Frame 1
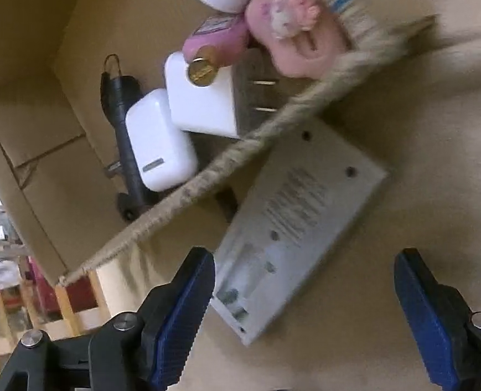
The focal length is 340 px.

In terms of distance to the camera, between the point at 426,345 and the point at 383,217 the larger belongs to the point at 383,217.
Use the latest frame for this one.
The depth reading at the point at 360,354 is 5.4 inches.
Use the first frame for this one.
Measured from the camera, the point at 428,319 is 2.9 inches away.
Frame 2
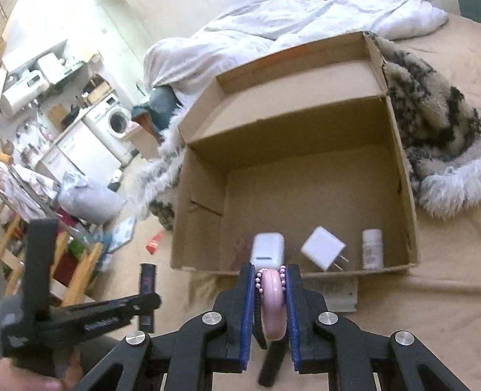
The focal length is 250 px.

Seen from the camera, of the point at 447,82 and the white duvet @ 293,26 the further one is the white duvet @ 293,26.
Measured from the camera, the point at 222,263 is 14.9 inches away.
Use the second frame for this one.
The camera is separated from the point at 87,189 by 67.9 inches.
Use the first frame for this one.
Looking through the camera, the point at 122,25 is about 7.8 inches away.
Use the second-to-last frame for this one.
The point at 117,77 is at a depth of 8.0 inches.
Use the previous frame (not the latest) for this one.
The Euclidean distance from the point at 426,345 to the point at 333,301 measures 2.8 inches.
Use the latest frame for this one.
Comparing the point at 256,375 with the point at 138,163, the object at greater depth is the point at 138,163.
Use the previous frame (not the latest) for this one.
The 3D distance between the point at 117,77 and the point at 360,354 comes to 8.3 inches.
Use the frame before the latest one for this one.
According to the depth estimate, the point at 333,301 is 5.7 inches from the camera.
